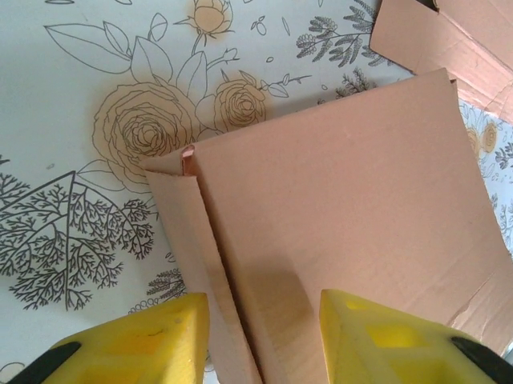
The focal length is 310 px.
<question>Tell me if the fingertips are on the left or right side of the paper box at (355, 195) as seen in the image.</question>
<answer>Left.</answer>
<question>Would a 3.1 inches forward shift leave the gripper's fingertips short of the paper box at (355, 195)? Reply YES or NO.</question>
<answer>NO.</answer>
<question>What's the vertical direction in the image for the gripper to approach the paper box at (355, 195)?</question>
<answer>Up.</answer>
